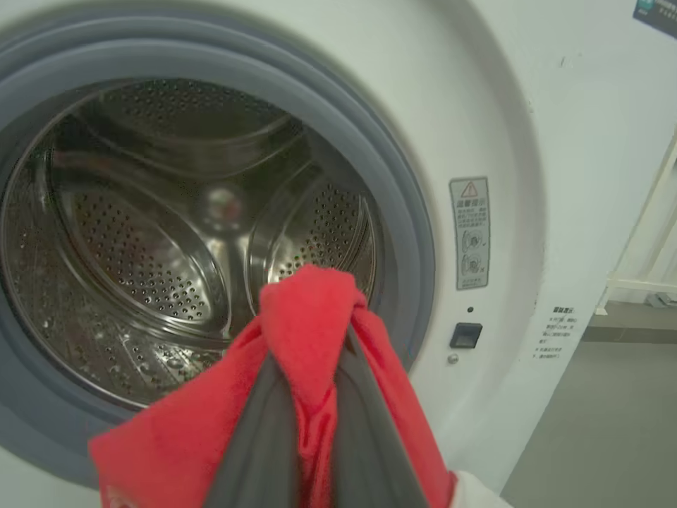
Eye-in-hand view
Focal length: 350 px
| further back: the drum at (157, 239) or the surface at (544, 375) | The drum at (157, 239). |
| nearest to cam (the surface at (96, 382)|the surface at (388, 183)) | The surface at (388, 183). |
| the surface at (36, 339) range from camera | 26.9 centimetres. |
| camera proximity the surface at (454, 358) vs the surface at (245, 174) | The surface at (454, 358). |
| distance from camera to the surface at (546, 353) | 28.2 centimetres. |
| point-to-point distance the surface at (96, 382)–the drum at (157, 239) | 25.7 centimetres. |
